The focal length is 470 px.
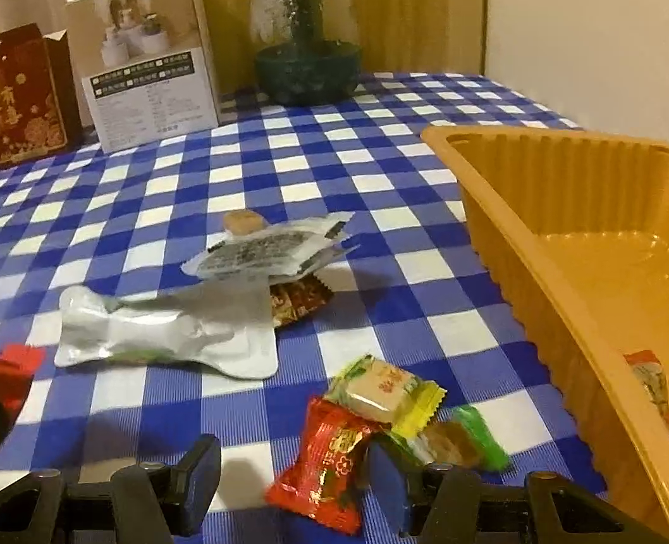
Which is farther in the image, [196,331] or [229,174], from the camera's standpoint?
[229,174]

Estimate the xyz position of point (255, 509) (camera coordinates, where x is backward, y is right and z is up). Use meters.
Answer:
(-0.152, -0.027, -0.084)

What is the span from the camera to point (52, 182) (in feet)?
1.375

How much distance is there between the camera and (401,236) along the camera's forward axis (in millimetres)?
296

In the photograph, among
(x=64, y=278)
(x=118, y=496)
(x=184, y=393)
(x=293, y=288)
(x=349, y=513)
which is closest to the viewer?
(x=118, y=496)

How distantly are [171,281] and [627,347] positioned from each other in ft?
0.846

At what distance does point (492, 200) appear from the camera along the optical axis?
0.194 metres

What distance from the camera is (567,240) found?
0.949 feet

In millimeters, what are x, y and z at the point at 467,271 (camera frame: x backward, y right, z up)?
(-265, 76, 2)

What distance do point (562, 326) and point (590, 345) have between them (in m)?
0.044

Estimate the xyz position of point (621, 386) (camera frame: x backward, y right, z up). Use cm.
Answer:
(-11.1, 8.0, -2.9)

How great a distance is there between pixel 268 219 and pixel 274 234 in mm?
97

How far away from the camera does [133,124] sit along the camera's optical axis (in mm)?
466

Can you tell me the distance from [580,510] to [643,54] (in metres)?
0.480

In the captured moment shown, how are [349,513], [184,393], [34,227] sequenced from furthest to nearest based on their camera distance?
[34,227], [184,393], [349,513]

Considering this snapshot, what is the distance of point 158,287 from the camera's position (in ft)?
0.867

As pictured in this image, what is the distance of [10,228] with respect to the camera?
1.145 ft

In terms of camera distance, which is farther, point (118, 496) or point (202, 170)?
point (202, 170)

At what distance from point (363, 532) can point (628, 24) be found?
513 millimetres

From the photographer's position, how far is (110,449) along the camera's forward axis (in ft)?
0.569

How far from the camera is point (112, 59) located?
0.419 m

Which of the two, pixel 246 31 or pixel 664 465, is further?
pixel 246 31

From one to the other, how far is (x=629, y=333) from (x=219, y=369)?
8.34 inches
